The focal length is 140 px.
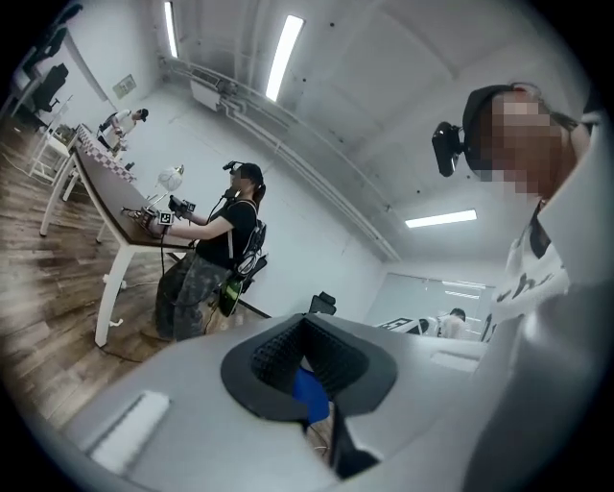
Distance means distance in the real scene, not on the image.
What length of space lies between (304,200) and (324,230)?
2.585 feet

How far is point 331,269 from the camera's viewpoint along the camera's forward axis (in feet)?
10.412

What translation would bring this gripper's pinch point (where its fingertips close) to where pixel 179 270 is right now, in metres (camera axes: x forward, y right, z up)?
(0.704, -0.851, -0.139)

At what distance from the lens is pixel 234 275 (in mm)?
963

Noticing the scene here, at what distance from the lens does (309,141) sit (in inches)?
109.47

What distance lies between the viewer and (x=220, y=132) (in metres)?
2.432

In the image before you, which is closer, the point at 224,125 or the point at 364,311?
the point at 224,125

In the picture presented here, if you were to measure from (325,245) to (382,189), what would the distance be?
6.391ft

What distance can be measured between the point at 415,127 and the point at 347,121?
3.979ft

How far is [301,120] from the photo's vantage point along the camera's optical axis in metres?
1.911

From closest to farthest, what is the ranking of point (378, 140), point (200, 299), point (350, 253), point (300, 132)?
point (200, 299)
point (378, 140)
point (300, 132)
point (350, 253)

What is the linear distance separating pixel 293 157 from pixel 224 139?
1.598m

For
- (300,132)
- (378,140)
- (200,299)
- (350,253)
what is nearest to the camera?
(200,299)

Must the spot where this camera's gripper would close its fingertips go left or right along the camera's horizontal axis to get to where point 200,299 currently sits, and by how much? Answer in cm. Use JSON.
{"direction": "left", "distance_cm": 64.6}

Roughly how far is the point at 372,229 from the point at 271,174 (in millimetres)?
2466

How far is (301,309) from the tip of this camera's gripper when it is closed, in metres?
3.080

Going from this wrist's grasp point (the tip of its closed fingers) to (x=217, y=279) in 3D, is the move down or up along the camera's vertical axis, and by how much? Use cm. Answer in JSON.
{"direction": "down", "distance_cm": 17.7}

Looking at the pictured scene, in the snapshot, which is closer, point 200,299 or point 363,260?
point 200,299

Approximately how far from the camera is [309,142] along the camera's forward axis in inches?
110.12

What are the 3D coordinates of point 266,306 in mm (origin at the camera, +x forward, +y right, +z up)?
(2645, -704, -1237)

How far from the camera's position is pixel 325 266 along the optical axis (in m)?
3.127

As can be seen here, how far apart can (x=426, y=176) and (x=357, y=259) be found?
7.805ft

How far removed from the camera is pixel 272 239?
9.081ft

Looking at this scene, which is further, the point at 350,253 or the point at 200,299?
the point at 350,253

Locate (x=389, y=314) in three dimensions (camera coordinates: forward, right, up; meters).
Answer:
(2.750, 1.954, -1.611)

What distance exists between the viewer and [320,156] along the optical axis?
2.966 metres

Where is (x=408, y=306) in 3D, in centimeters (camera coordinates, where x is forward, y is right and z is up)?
(253.0, 224.5, -134.8)
